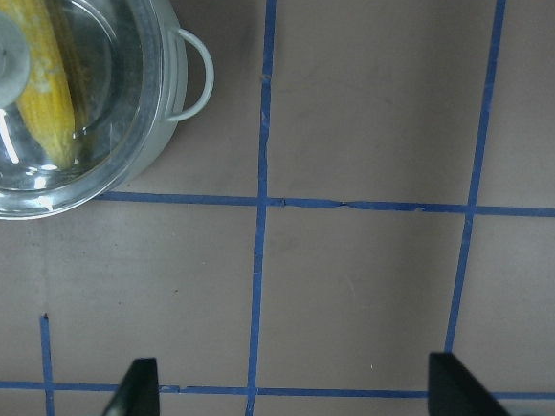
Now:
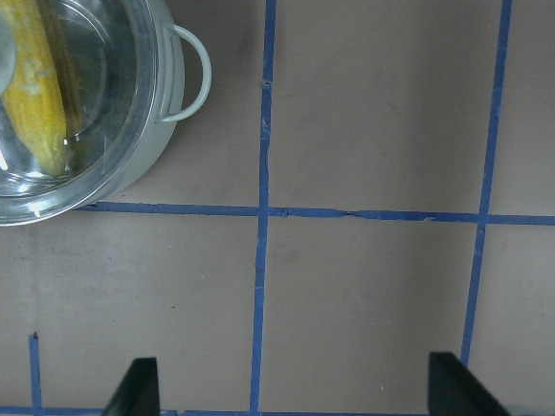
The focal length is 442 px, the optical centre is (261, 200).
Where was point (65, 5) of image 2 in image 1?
[72, 2]
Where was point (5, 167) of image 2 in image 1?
[16, 161]
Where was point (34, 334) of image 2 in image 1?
[45, 315]
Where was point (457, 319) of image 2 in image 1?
[444, 304]
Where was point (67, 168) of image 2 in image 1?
[76, 161]
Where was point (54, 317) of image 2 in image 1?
[63, 300]
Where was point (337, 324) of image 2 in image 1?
[330, 307]
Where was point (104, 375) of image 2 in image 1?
[111, 353]
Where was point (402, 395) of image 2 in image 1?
[390, 373]
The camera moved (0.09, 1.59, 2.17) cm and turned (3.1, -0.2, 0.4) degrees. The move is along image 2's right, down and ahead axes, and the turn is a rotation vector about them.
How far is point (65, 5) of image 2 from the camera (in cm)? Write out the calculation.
In image 1: (72, 2)
Lens distortion: small
With the camera's turn undone = (72, 2) rotated by (-3.1, 0.2, -0.4) degrees = (77, 32)
Disparity in y = 32 - 5 = 27 px
Pixels from centre = 32 - 200 = -168 px
Depth = (focal length × move down - pixels from centre × move ahead) / disparity = (442 × 1.59 - (-168) × 2.17) / 27 = (702.78 - (-364.56)) / 27 = 1067.34 / 27 = 39.5 cm
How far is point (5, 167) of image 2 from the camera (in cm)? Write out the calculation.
In image 1: (16, 161)
Lens distortion: small
With the camera's turn undone = (16, 161) rotated by (-3.1, 0.2, -0.4) degrees = (19, 187)
Disparity in y = 187 - 167 = 20 px
Pixels from centre = 187 - 200 = -13 px
Depth = (focal length × move down - pixels from centre × move ahead) / disparity = (442 × 1.59 - (-13) × 2.17) / 20 = (702.78 - (-28.21)) / 20 = 730.99 / 20 = 36.5 cm
